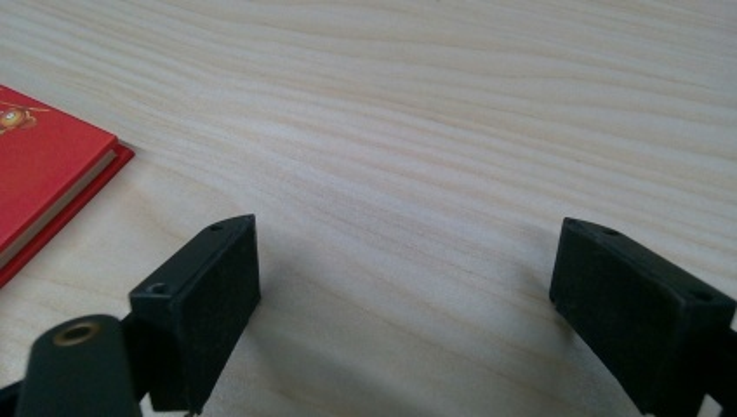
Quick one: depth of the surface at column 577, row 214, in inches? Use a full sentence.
The distance from the camera to the surface at column 577, row 214 is 4.5 inches.
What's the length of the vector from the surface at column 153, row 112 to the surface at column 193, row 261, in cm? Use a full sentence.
The actual distance between the surface at column 153, row 112 and the surface at column 193, row 261 is close to 9.2 centimeters.
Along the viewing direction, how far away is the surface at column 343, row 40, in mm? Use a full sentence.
From the viewpoint of this photo, the surface at column 343, row 40 is 153 millimeters away.
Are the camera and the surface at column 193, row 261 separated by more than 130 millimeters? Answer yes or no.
No.
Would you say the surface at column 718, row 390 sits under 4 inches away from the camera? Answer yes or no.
Yes.
